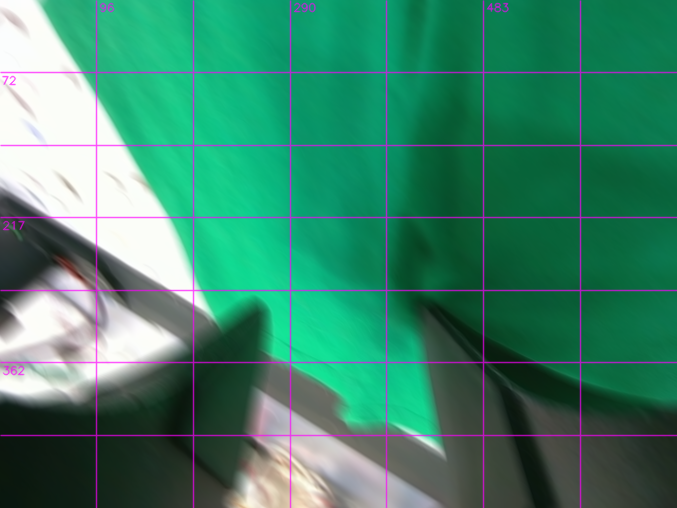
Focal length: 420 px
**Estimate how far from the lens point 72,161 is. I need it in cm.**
23 centimetres.

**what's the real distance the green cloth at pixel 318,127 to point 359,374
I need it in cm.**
12 centimetres.

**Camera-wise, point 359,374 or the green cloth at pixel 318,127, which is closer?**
The green cloth at pixel 318,127.

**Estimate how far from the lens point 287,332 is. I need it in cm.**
22 centimetres.

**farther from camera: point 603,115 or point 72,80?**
Point 72,80.

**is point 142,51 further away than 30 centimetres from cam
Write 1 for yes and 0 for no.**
0

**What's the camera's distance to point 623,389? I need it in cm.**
12 centimetres.

